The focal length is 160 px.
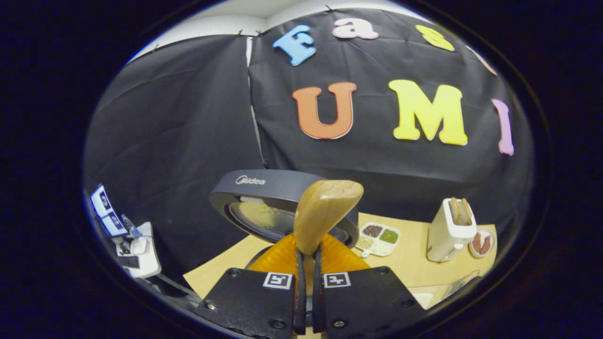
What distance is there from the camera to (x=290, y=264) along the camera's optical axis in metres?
0.084

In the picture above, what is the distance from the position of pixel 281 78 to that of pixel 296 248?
86.6 cm

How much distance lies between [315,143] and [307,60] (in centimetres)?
51.8

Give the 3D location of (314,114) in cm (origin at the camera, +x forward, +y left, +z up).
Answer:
(67.0, -5.5, 32.0)

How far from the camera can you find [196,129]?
0.694 meters

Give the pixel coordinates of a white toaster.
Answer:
(450, 230)

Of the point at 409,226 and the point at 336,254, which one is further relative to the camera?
the point at 409,226

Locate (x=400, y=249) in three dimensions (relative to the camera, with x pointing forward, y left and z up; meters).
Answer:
(0.392, -0.349, -0.312)

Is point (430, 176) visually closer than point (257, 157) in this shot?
Yes

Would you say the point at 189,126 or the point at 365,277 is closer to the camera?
the point at 365,277

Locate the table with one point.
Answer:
[414, 268]

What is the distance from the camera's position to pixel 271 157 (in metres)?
0.901

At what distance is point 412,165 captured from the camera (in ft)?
1.742

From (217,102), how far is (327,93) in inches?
22.61

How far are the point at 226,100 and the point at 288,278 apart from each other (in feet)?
2.834

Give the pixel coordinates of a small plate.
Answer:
(481,242)

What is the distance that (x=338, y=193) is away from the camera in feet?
0.271

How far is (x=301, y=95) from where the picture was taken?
65.8 centimetres

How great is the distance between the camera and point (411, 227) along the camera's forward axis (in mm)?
478

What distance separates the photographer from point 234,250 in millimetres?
504

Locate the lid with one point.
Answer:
[264,197]
